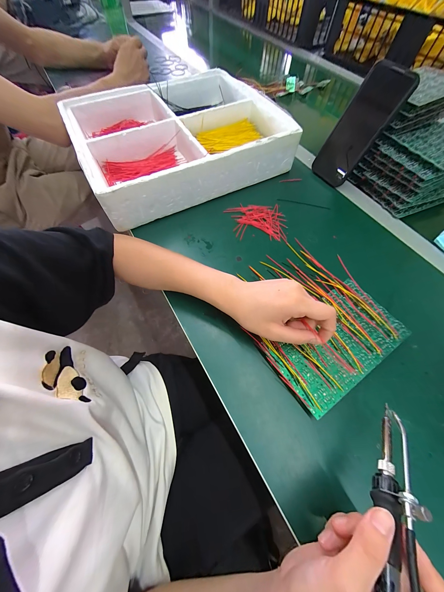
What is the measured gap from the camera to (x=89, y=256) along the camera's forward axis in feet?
0.848

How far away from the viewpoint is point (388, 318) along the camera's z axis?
287 millimetres

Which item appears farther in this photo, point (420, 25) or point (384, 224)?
point (420, 25)

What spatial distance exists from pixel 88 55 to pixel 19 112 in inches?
18.66

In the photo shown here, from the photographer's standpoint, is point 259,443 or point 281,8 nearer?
point 259,443

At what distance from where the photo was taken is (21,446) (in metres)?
0.165

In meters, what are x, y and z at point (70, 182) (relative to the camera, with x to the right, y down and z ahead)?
(-0.511, -0.381, 0.716)

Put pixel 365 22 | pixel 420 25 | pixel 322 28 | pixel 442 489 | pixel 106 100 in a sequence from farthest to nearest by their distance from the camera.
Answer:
pixel 322 28 > pixel 365 22 > pixel 420 25 > pixel 106 100 > pixel 442 489

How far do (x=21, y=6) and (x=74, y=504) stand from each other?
1.962 metres

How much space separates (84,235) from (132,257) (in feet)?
0.200

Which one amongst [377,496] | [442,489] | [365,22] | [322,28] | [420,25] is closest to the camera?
[377,496]

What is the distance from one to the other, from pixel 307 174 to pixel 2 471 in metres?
0.585

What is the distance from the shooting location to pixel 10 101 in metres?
0.431

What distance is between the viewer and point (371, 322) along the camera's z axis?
0.934 ft

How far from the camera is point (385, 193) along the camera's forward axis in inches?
15.58

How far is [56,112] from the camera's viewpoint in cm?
44.7

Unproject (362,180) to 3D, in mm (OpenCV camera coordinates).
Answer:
(280, -231, 423)

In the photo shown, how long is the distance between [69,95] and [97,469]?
682mm

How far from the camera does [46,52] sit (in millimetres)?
677

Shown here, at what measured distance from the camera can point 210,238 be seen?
1.197 feet

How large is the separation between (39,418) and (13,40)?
1.146m

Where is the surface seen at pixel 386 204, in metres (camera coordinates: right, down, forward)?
(0.313, -0.175, 0.406)

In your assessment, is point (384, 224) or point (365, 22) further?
point (365, 22)
